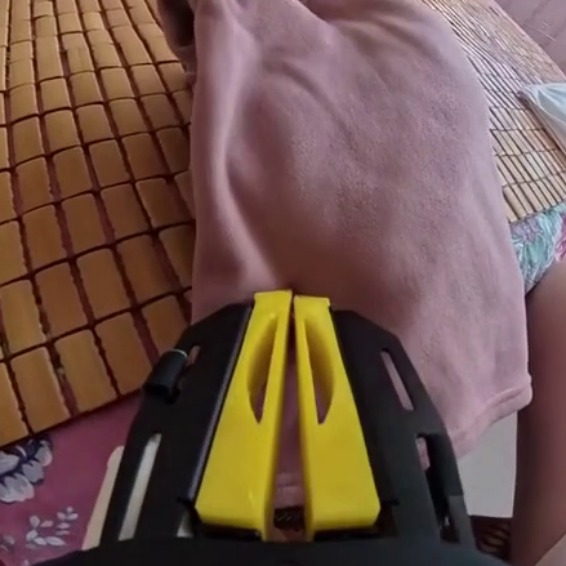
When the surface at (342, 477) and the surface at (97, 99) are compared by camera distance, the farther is the surface at (97, 99).
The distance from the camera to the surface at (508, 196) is 37.1 centimeters.
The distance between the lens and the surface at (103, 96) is 25.4 centimeters.
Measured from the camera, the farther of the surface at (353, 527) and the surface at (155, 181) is the surface at (155, 181).
